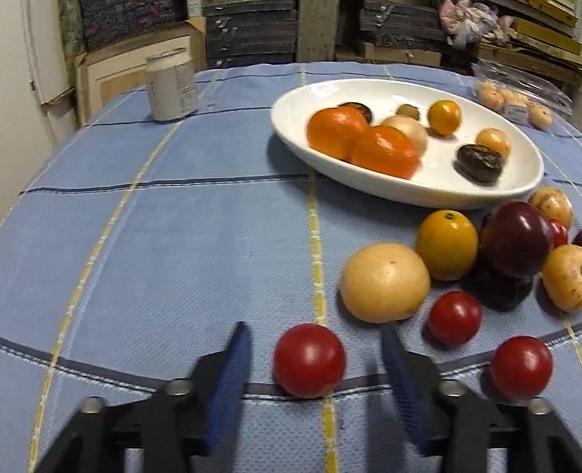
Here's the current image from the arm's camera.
### Give the depth of the white oval dish @ 490,195 relative to the camera. A rough figure will do. Use a full sentence.
The distance between the camera and the white oval dish @ 490,195 comes out to 16 cm.

### Not the pixel distance, the real one: how far is the dark red plum @ 515,238 from the surface at 276,92? A rough figure will do. Use a full sentence.
Measured in 3D, the distance from the dark red plum @ 515,238 to the surface at 276,92 is 38 cm.

### Guess how far the dark red plum @ 515,238 is from the lens. A rough figure will do. Use a full sentence.
The camera is separated from the dark red plum @ 515,238 by 12 cm.

### what depth is the big pale round fruit @ 384,283 at
A rough figure will do. Use a full sentence.
The distance between the lens and the big pale round fruit @ 384,283 is 13 cm.

### What distance separates the white can @ 172,85 from the camera? A rough figure will do. Use a full sentence.
The white can @ 172,85 appears at a camera distance of 32 cm.

